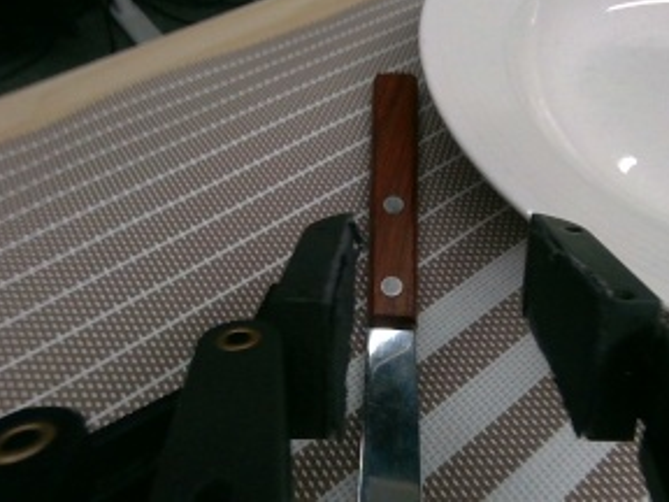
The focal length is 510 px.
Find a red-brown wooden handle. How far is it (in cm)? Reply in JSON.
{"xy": [396, 87], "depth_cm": 17.8}
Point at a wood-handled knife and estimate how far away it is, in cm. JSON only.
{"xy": [389, 449], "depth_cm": 11.8}
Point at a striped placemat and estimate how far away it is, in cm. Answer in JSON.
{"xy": [119, 224], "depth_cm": 15.5}
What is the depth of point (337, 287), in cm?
8.0
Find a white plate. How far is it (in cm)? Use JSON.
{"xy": [658, 80], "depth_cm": 19.5}
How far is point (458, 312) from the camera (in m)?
0.142
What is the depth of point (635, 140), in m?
0.177
